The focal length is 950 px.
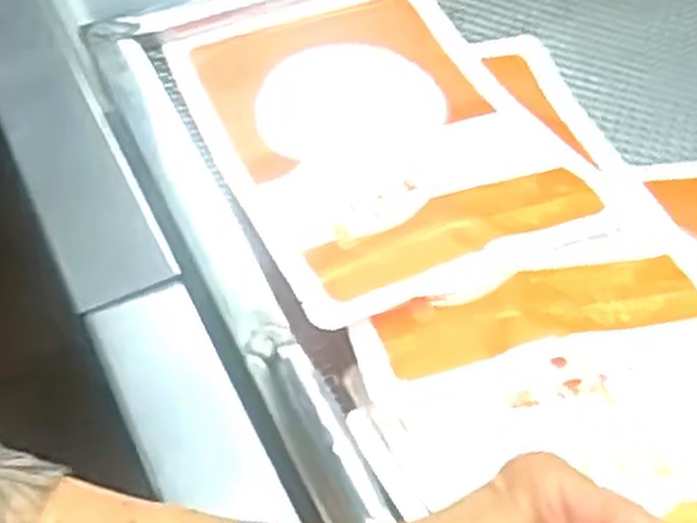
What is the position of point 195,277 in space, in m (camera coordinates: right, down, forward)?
(-0.070, 0.007, 0.436)

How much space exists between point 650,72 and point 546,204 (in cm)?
18.9

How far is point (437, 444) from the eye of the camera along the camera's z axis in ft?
1.34

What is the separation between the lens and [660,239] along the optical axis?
17.83 inches

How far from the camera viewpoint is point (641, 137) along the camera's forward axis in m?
0.55

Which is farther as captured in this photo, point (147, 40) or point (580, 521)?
point (147, 40)

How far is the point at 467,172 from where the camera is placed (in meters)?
0.49

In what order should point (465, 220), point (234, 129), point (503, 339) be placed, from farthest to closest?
point (234, 129), point (465, 220), point (503, 339)

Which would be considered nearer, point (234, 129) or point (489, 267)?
point (489, 267)

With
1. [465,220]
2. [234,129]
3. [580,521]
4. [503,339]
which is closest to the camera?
[580,521]

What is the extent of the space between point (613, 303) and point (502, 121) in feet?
0.48

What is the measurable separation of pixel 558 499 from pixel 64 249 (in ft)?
0.85

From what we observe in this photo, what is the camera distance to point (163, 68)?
558 millimetres

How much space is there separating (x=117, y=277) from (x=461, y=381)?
0.534 ft

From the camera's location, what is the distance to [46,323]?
1322 millimetres

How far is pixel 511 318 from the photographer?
0.41 meters

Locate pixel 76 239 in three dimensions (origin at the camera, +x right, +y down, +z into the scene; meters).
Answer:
(-0.128, -0.010, 0.448)

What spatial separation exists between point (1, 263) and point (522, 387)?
1091 millimetres

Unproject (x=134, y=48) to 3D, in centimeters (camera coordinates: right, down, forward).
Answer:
(-12.6, -12.6, 55.9)

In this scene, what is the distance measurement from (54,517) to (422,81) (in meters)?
0.33

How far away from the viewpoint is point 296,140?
1.693 feet

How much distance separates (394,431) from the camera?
406 mm
